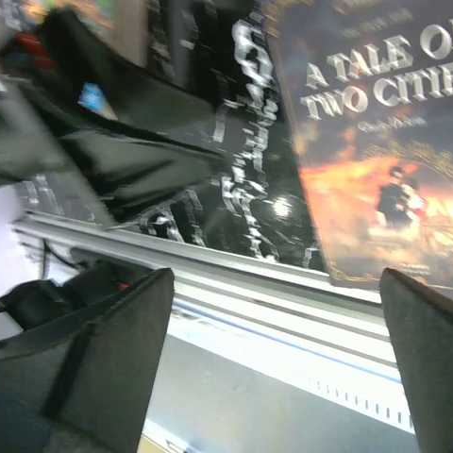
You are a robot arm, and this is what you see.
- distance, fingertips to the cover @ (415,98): 129 mm
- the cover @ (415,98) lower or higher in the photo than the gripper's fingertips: higher
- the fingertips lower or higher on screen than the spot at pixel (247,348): higher
